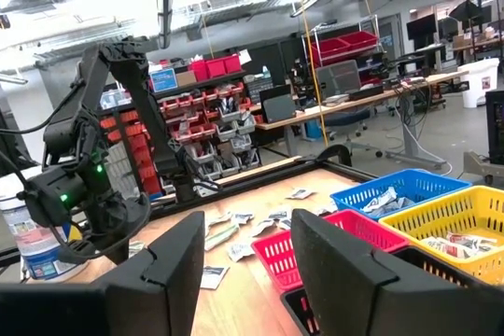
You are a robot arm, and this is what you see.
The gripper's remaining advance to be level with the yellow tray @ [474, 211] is 0.251 metres.
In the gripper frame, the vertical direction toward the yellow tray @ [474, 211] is down.
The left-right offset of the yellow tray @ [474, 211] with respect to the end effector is 0.323 metres to the right.
